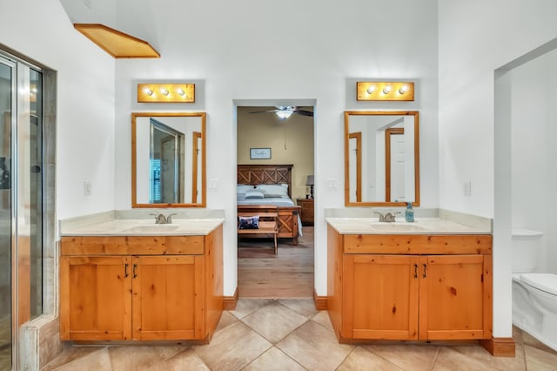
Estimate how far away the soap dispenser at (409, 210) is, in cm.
224.8
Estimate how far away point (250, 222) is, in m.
4.340
